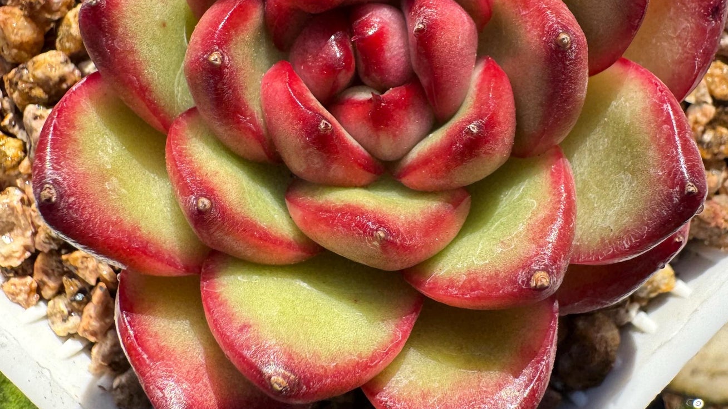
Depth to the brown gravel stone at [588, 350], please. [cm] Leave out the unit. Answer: 16.8
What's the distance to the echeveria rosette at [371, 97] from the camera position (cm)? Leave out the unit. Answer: 13.7
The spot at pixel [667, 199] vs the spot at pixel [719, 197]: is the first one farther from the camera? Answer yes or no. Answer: No
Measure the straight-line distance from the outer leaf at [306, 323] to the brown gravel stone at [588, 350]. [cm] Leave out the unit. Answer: 4.7
